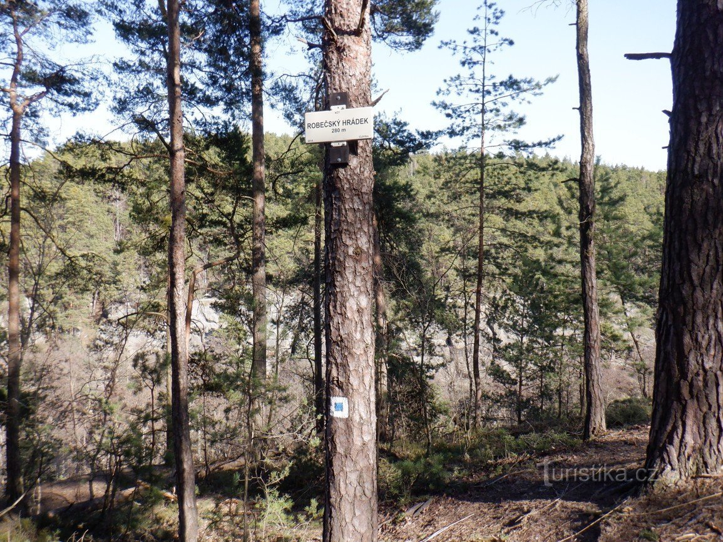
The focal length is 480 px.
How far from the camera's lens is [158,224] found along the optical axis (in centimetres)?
977

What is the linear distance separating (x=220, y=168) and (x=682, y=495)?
8.37m

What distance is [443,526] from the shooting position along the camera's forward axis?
4.46m

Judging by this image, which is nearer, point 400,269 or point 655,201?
point 400,269

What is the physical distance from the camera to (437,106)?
40.4ft

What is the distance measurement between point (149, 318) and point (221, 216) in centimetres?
444

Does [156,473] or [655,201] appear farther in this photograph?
[655,201]

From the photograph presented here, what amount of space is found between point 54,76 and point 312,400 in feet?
26.6

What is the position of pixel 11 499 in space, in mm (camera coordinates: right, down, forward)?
(-6494, 4235, 8844)

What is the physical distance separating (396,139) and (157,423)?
47.3 feet

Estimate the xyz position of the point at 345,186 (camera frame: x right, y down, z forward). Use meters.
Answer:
(-0.11, -0.58, 3.23)

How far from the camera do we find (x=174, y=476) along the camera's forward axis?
8.99 metres

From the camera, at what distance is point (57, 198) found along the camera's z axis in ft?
34.0

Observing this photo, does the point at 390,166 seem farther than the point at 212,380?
Yes

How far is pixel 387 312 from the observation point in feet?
39.4

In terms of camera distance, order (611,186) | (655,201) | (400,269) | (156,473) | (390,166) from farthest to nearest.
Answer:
(655,201) > (611,186) > (390,166) > (400,269) > (156,473)

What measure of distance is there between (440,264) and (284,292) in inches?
253

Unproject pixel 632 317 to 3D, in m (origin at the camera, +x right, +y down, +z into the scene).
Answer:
(9.35, 1.61, 16.44)

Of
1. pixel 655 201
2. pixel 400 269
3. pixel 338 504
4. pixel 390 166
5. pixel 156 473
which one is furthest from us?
pixel 655 201

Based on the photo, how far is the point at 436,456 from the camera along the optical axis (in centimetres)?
669

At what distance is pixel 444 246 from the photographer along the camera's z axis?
13039mm

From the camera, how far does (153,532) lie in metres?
7.54

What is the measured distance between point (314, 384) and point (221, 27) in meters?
7.02
